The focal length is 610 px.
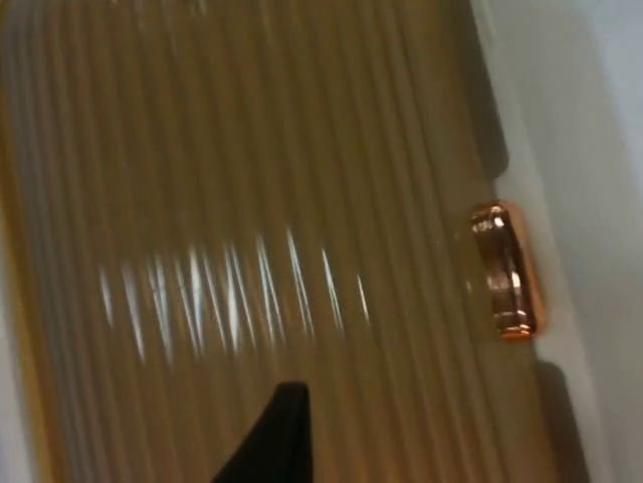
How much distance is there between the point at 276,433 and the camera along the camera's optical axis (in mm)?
96

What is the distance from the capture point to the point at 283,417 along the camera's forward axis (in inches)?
4.00

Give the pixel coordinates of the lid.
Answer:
(252, 200)

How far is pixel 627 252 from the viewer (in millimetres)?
255

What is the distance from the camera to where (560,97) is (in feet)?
0.86

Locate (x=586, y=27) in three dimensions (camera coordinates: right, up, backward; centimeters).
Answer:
(12.0, 10.3, -28.6)

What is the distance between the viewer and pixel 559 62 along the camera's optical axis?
27.1cm

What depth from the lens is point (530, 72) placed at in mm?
249

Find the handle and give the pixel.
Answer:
(501, 271)

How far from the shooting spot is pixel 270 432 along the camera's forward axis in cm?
9.7

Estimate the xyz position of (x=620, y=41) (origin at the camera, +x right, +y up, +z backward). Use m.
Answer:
(0.133, 0.095, -0.281)

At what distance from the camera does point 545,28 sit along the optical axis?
27.1 centimetres
